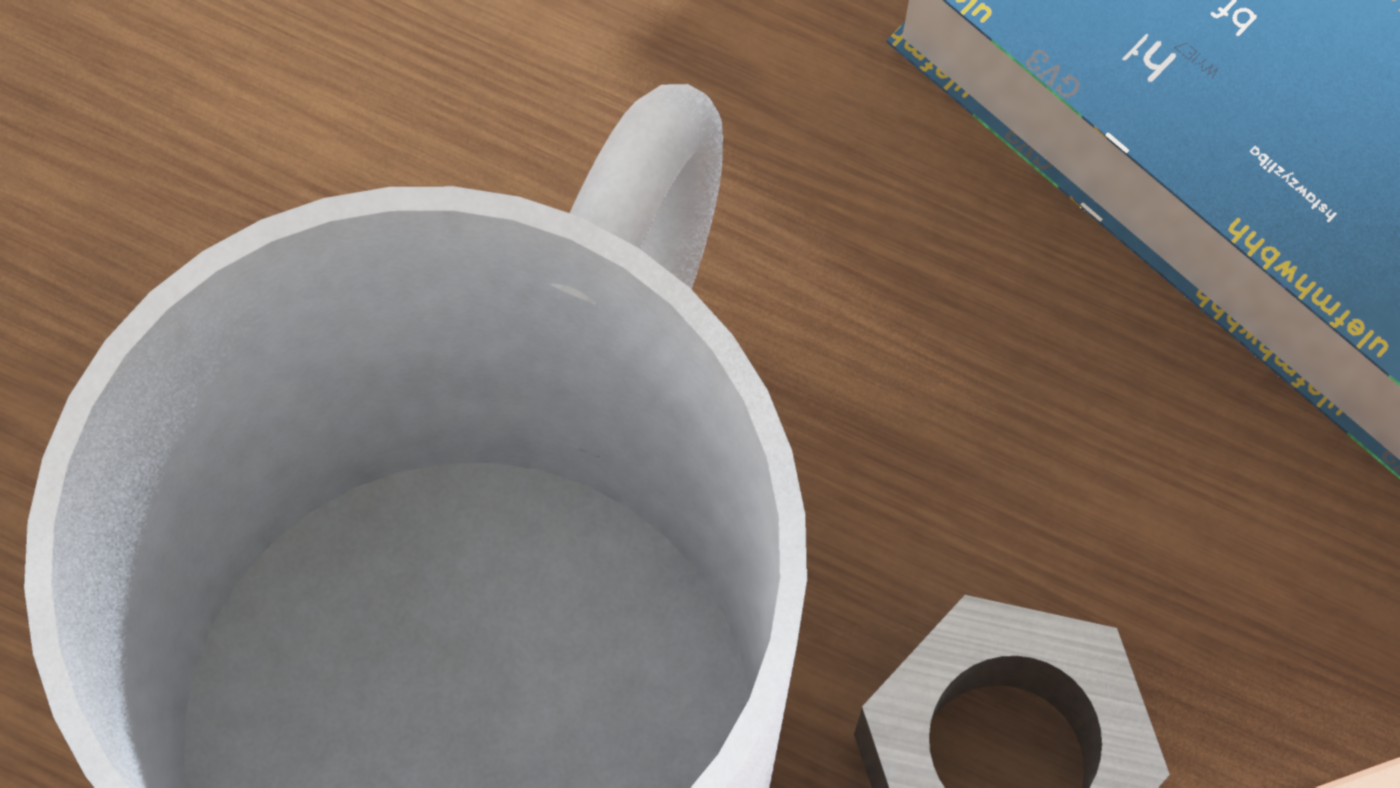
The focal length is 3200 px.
Compute the depth of the mug @ x=430, y=500 in camera coordinates.
Options: 48.0 centimetres | 104.6 centimetres
48.0 centimetres
which one closer to camera, the point at x=215, y=365 or the point at x=1178, y=80?
Options: the point at x=1178, y=80 | the point at x=215, y=365
the point at x=215, y=365
Based on this photo, what's the distance between the mug @ x=430, y=500 and the point at x=1125, y=27?
Options: 8.6 centimetres | 18.2 centimetres | 12.5 centimetres | 6.0 centimetres
12.5 centimetres
Report the depth value at the point at x=1174, y=53.
Options: 113.5 centimetres | 73.5 centimetres | 47.6 centimetres | 175.3 centimetres
47.6 centimetres
how far between the point at x=455, y=371 and the point at x=710, y=138
Options: 5.1 centimetres | 7.3 centimetres
5.1 centimetres
How much distance lies between the point at x=1174, y=53 and the point at x=1178, y=80, point to point?
0.4 centimetres
